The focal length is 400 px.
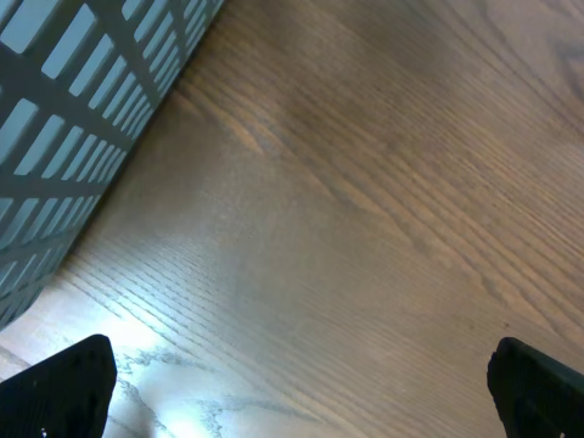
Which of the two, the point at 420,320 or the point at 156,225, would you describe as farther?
the point at 420,320

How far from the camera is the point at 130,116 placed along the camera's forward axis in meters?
0.246

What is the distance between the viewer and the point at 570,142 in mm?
393

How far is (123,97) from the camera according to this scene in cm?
21.3

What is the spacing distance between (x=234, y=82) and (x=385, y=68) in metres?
0.140

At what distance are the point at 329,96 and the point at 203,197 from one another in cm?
14.4

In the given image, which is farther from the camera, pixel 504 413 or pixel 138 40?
pixel 138 40

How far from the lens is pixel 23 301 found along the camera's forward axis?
274 mm

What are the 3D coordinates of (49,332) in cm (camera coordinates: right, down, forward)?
(-20.1, 9.4, 32.8)

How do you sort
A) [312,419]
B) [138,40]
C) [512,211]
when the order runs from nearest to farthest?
[138,40], [312,419], [512,211]

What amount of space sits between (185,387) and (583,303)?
0.401 m

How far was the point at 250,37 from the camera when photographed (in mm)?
348

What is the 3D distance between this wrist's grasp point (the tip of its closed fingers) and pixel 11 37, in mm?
114

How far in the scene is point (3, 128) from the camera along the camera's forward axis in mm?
128

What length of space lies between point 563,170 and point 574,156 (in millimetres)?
20

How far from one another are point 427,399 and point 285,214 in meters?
0.224

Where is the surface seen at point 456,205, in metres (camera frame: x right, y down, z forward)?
(0.159, -0.014, 0.377)

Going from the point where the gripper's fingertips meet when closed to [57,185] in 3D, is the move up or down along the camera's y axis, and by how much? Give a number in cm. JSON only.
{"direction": "up", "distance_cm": 5.1}

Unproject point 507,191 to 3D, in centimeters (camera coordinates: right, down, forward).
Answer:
(21.3, -2.7, 38.4)

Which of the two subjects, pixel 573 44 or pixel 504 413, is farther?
pixel 573 44

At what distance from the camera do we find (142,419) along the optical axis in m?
0.339

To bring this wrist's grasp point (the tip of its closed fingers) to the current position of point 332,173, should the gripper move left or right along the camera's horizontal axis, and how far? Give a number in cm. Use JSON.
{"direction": "right", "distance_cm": 3.6}

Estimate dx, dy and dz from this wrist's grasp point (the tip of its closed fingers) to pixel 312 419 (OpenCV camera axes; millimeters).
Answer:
(18, 149, 264)

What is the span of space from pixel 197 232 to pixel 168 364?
11.6cm

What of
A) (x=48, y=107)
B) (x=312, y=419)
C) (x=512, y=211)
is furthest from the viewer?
(x=512, y=211)

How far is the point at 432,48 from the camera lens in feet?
1.220

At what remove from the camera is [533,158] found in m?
0.387
